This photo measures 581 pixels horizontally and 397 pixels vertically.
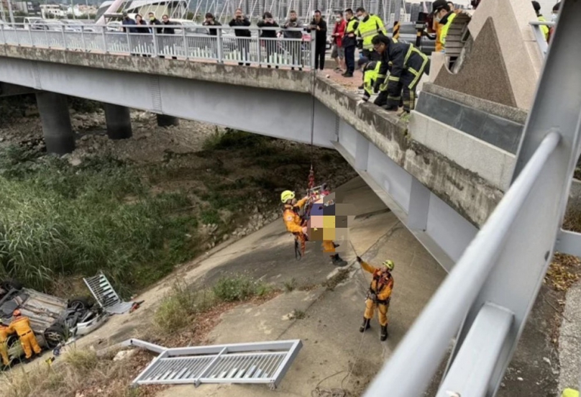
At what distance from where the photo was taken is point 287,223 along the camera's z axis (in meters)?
7.23

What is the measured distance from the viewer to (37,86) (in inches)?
761

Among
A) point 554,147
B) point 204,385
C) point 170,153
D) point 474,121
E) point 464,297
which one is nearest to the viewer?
point 464,297

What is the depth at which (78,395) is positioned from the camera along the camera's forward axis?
6945 mm

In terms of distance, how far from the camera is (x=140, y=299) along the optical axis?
38.7ft

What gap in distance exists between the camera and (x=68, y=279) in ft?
39.8

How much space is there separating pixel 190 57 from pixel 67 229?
6334 millimetres

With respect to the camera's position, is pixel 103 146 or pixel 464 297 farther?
pixel 103 146

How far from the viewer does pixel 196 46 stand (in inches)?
489

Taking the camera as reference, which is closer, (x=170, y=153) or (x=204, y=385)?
(x=204, y=385)

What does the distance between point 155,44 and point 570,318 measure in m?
12.4

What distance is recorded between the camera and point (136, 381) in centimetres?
684

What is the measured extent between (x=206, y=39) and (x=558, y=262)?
33.8ft

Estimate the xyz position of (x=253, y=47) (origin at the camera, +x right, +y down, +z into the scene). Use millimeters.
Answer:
(-962, -3915, 11273)

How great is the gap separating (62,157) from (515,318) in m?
24.6

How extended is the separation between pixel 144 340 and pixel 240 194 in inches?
348

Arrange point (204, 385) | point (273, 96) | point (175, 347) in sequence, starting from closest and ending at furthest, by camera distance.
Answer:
point (204, 385) < point (175, 347) < point (273, 96)

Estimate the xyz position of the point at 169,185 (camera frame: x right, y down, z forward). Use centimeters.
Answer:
(-489, -51, 1752)

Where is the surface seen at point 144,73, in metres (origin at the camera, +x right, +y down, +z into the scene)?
(-4.87, -4.15, 14.43)

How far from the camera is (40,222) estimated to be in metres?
13.2

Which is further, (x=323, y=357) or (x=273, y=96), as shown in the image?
(x=273, y=96)

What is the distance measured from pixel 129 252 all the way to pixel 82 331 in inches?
127

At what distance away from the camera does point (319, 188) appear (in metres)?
8.20
